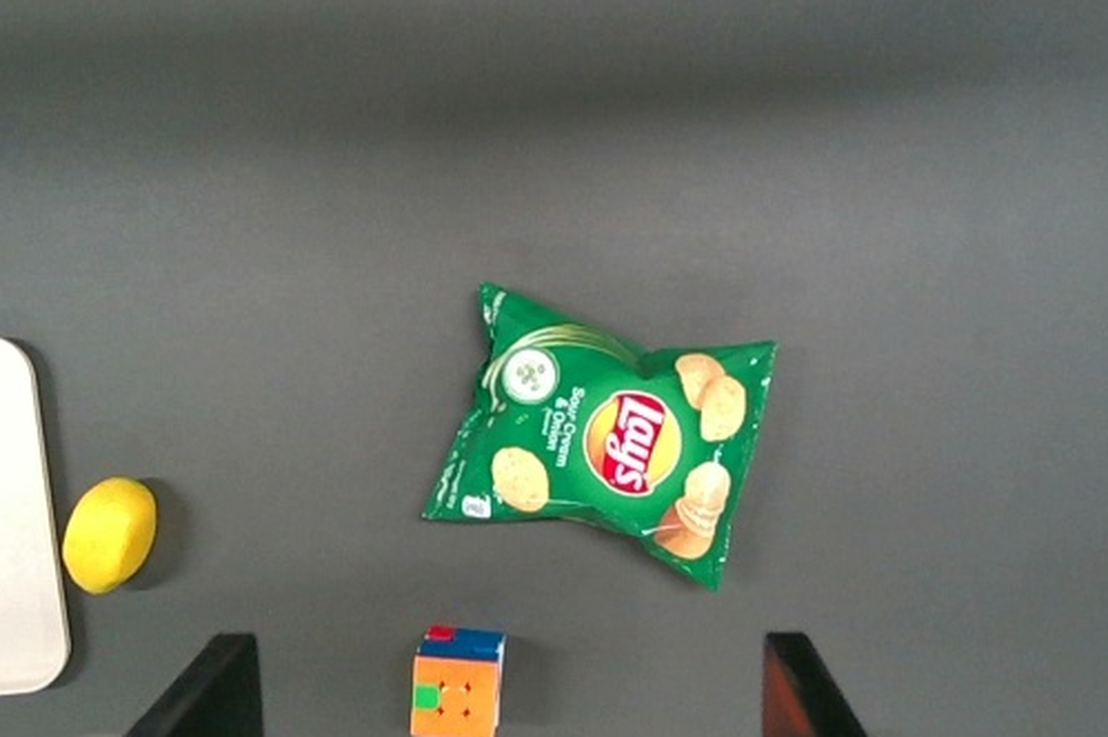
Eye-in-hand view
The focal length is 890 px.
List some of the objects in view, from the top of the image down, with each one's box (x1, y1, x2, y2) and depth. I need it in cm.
1. green chip bag: [424, 284, 777, 588]; 55.0 cm
2. yellow lemon: [62, 477, 155, 595]; 58.6 cm

